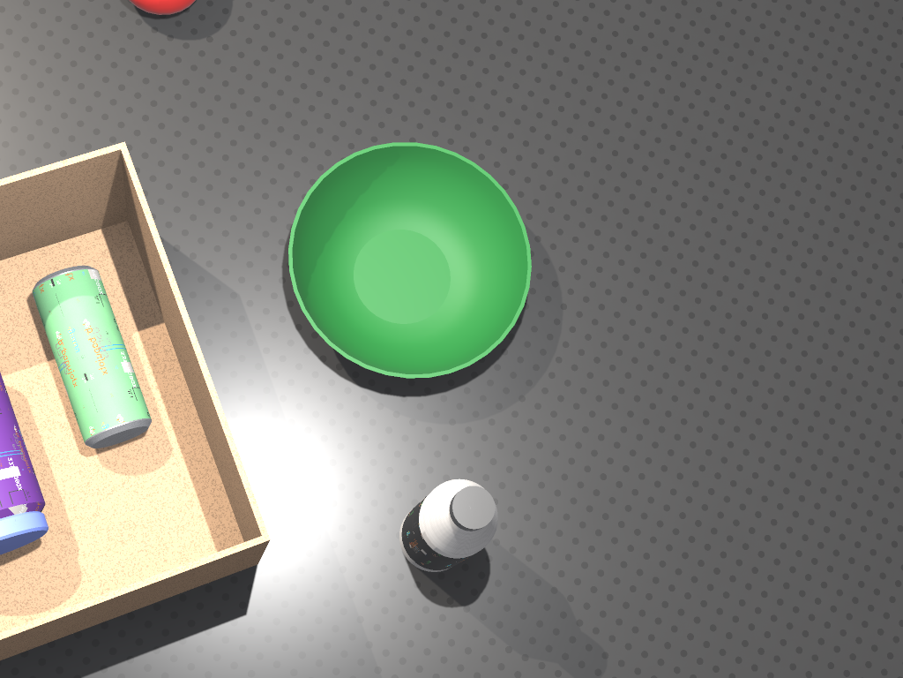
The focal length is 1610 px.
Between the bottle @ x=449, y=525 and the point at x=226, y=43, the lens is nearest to the bottle @ x=449, y=525.
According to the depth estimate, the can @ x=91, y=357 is 1.21 m from the camera.
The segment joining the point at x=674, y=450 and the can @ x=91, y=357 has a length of 0.48 m.
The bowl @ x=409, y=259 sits 1.33 m from the camera.
